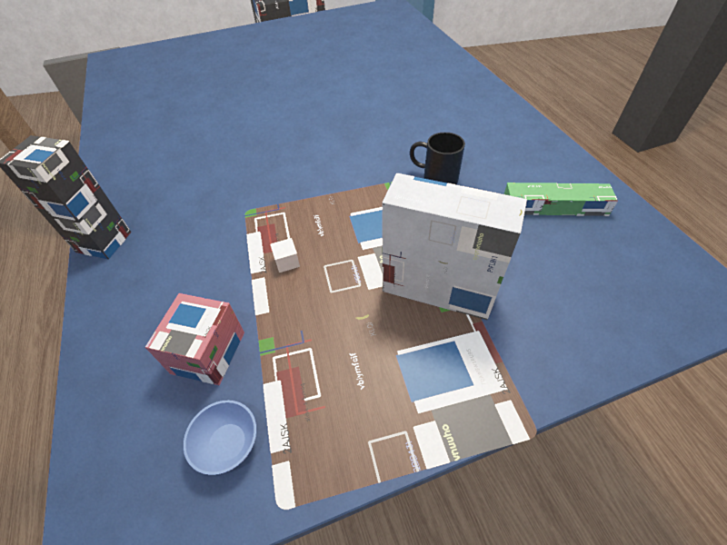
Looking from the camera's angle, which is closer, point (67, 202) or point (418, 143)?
point (67, 202)

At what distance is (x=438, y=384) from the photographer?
0.597 meters

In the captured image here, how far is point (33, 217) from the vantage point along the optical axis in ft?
6.456

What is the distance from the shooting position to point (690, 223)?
180.0 centimetres

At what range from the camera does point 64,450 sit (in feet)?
1.828

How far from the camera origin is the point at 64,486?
530mm

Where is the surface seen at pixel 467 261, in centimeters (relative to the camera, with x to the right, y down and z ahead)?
(14.4, -1.6, 57.1)

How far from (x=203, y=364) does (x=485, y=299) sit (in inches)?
16.19

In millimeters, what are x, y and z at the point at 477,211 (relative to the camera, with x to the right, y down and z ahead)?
(145, -78, 526)

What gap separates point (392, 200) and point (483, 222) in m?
0.121

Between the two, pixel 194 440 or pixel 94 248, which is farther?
pixel 94 248

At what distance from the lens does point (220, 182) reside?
35.22 inches

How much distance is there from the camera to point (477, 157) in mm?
917

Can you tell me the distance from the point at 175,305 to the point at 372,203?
419 millimetres

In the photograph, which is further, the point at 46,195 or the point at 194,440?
the point at 46,195

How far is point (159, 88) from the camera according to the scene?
1155 millimetres

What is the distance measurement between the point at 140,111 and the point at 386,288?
86.3cm
